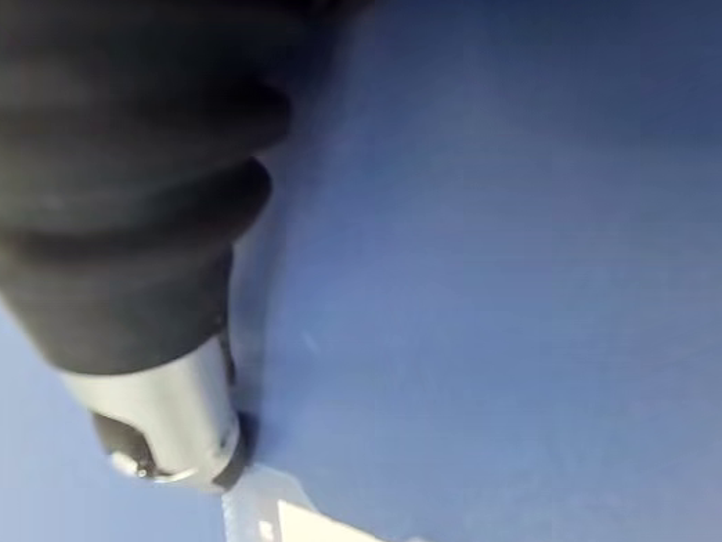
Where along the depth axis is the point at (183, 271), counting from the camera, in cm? 8.3
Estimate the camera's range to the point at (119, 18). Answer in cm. 5.2
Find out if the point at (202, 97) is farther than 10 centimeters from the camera no
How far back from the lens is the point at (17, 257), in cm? 6.7
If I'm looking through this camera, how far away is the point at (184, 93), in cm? 6.3
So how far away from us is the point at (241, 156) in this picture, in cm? 7.6
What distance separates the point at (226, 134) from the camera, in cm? 7.0
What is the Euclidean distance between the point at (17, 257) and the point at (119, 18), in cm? 4.1
